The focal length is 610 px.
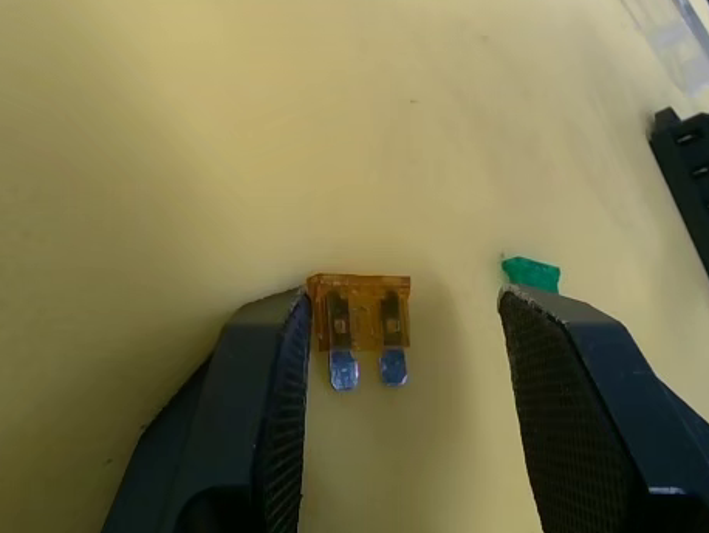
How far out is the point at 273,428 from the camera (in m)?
0.064

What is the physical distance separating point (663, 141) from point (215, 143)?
0.240 metres

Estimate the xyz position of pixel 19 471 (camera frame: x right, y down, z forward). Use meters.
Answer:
(-0.037, 0.022, 0.066)

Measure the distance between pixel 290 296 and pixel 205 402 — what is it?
0.098ft

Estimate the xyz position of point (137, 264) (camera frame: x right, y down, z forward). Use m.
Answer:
(-0.029, 0.000, 0.082)

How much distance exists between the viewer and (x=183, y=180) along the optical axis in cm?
9.0

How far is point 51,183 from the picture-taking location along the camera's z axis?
3.04 inches

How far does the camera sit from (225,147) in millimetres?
98

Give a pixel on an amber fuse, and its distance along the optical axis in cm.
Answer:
(361, 324), 10.4 cm

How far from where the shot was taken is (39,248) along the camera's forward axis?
7.4cm

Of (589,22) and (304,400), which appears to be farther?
(589,22)

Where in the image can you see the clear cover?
[658,5]

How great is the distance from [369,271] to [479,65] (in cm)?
9.0

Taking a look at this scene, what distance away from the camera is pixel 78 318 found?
0.075m

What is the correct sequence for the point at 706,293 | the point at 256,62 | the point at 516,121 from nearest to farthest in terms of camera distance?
the point at 256,62 < the point at 516,121 < the point at 706,293

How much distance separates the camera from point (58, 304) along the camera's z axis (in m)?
0.074

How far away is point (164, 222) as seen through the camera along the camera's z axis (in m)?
0.086

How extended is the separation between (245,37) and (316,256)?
0.042 meters

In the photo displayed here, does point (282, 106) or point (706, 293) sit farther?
point (706, 293)
